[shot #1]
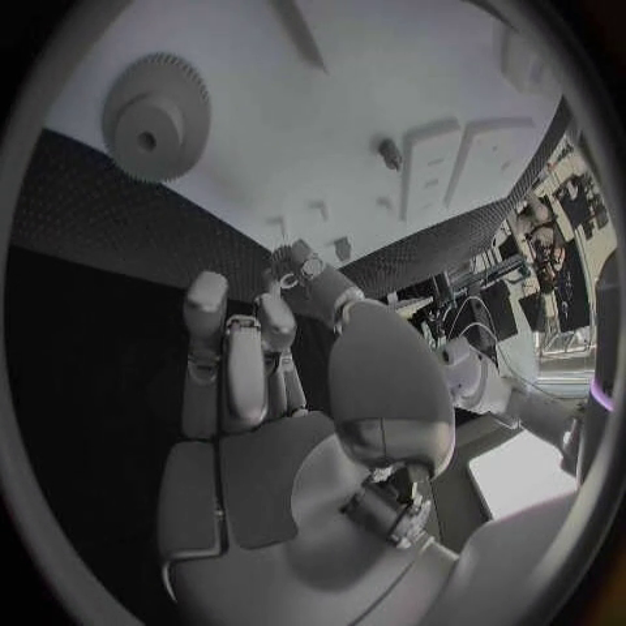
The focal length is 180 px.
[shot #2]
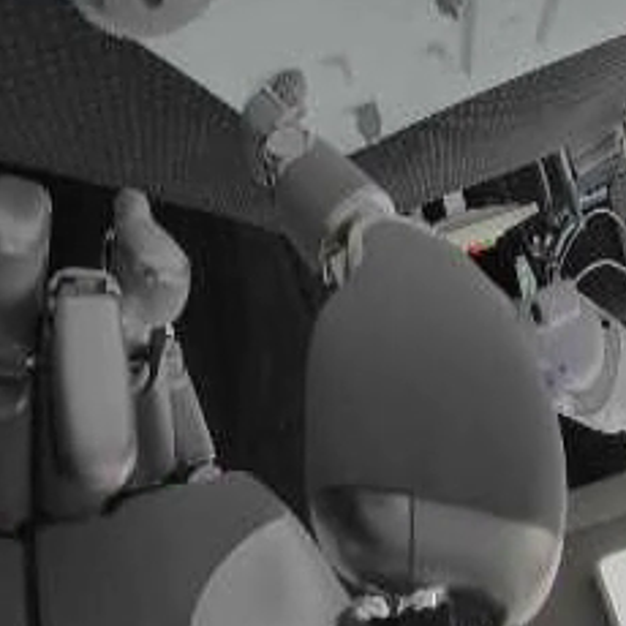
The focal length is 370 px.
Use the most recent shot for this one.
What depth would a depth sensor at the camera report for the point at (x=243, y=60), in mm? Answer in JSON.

{"answer_mm": 183}

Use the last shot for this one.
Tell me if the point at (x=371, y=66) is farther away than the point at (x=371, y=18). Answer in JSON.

{"answer": true}

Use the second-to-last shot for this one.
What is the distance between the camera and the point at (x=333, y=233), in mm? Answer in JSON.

{"answer_mm": 204}

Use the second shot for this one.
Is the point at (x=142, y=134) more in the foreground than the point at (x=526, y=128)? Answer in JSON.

{"answer": true}

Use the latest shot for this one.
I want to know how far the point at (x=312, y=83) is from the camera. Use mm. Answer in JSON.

{"answer_mm": 224}

